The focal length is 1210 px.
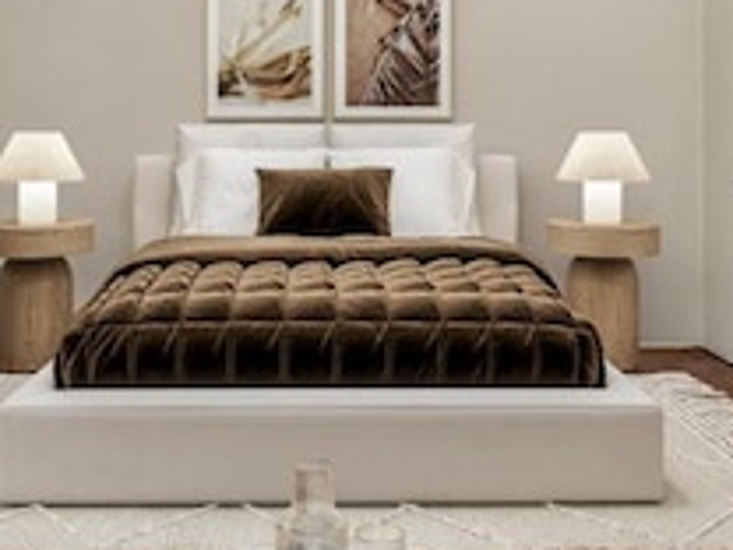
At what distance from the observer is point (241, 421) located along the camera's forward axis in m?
3.71

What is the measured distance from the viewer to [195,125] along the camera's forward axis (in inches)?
234

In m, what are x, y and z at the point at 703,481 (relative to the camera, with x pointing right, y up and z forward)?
(1.07, -0.64, 4.00)

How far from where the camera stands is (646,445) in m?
3.76

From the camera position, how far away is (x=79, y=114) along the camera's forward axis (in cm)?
595

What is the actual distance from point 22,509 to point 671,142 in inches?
148

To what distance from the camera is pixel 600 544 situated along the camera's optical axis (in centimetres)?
346

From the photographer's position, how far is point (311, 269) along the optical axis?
4567 mm

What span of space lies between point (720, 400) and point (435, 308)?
1743 mm

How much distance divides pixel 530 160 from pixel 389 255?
4.94 ft

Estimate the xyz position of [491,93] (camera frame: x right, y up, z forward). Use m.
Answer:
(0.62, 0.91, 6.02)

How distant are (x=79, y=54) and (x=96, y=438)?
2.79 metres

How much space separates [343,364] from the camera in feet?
12.6

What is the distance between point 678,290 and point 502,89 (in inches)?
52.7

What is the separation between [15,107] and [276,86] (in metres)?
1.30

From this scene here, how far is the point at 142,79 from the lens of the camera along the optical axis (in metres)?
5.93

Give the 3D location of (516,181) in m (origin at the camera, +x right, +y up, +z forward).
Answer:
(0.73, 0.47, 5.95)

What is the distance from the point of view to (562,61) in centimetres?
602
